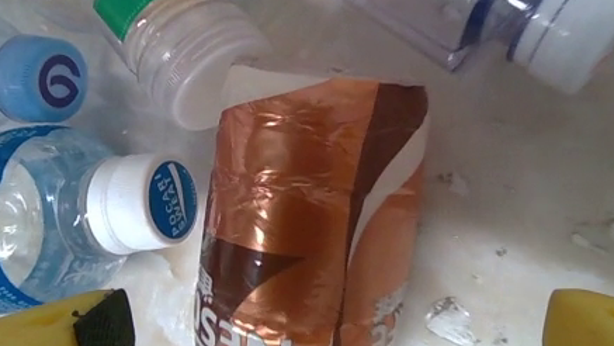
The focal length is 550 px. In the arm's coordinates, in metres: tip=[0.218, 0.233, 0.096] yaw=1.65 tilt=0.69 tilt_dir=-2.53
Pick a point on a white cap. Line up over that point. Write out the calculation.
White cap: at (579, 21)
Going straight down, the gripper lands at: (445, 254)
Gap right in the picture ~ 0.042 m
Gap up in the picture ~ 0.059 m
Picture right, in the arm's axes = (cos(yaw), sin(yaw)) = (cos(1.65), sin(1.65)) = (-0.079, 0.997)
Picture up, in the arm's axes = (-sin(yaw), cos(yaw)) = (-0.997, -0.079)
Move = gap right * picture right + gap up * picture up = 0.042 * (-0.079, 0.997) + 0.059 * (-0.997, -0.079) = (-0.062, 0.037) m
Target = tip + move = (0.218, 0.233) + (-0.062, 0.037) = (0.156, 0.270) m
Distance to move = sqrt((-0.062)**2 + 0.037**2) = 0.072 m
Lined up before moving (within 0.02 m)? 0.072 >= 0.02, so no
